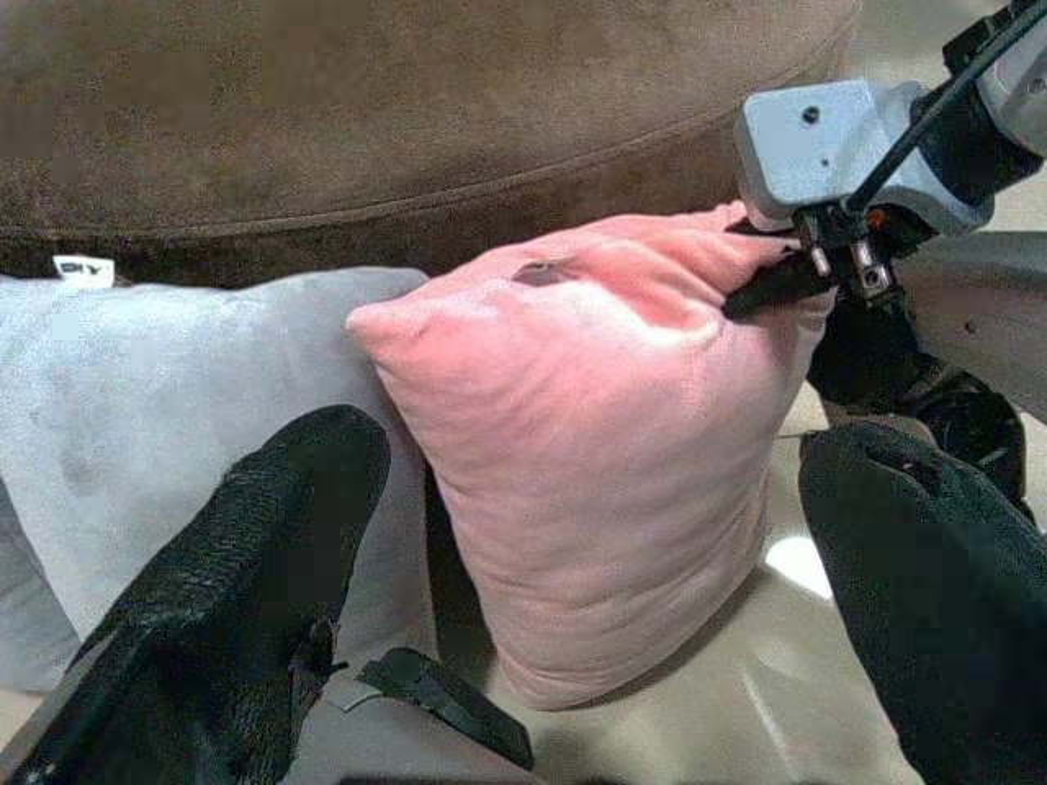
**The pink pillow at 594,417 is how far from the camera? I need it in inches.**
12.6

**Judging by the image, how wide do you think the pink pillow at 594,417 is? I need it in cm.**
22.2

